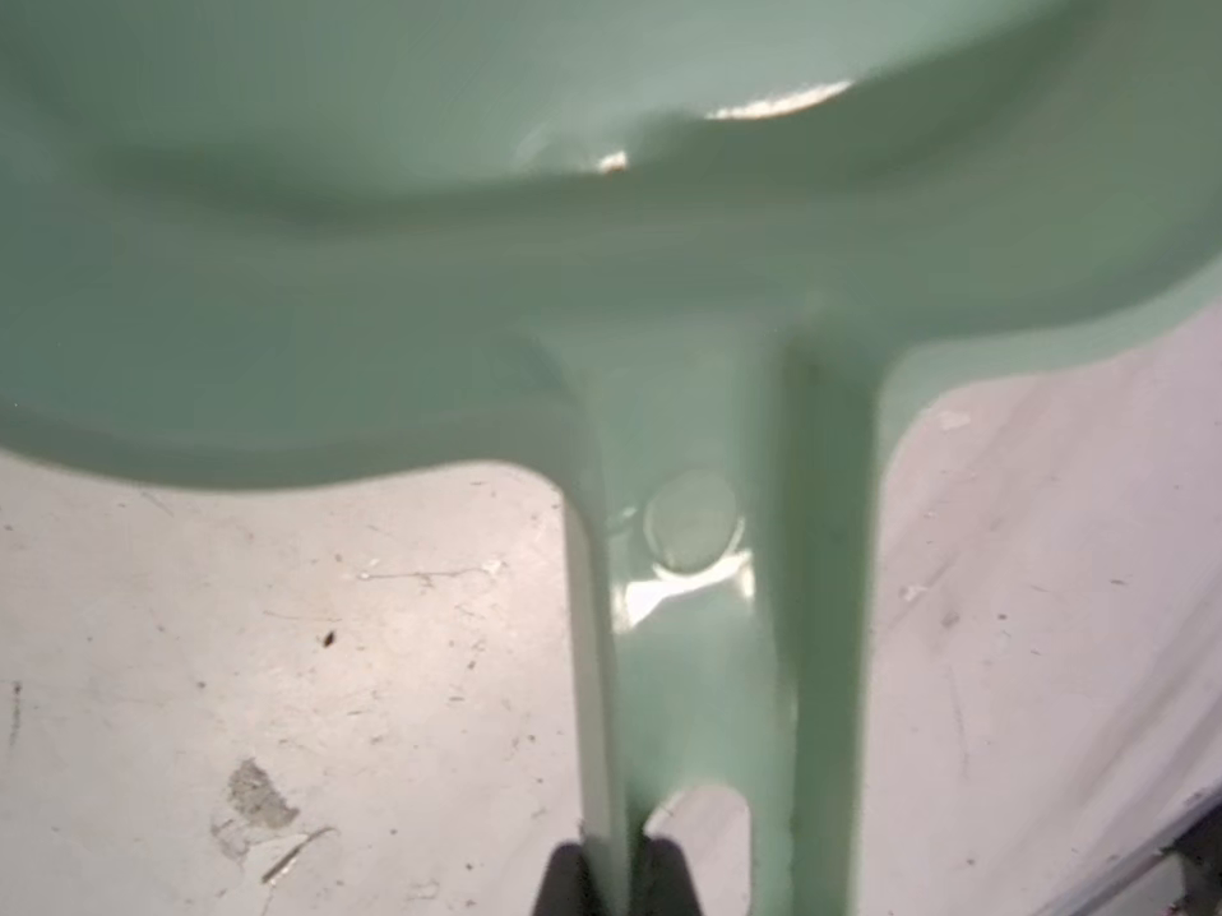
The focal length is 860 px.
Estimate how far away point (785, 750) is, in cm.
8.9
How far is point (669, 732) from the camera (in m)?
0.08
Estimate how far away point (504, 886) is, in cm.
22.0
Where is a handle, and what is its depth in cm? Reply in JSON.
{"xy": [758, 586], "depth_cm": 8.1}
